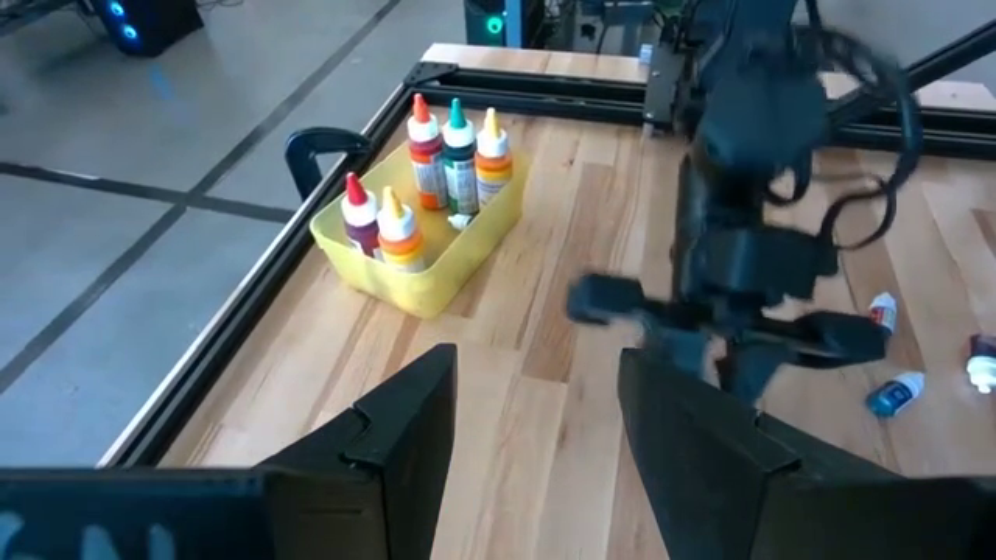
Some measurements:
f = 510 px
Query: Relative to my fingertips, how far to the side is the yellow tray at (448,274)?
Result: 2.2 in left.
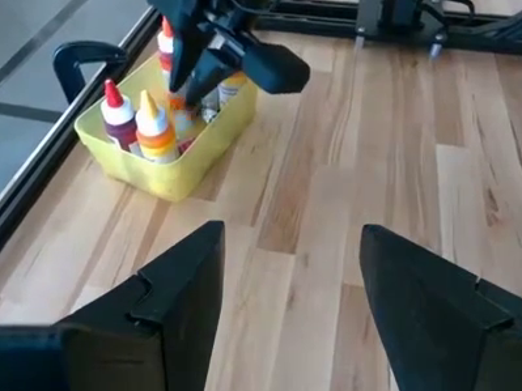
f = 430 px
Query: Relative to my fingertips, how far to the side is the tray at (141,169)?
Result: 5.0 in left.
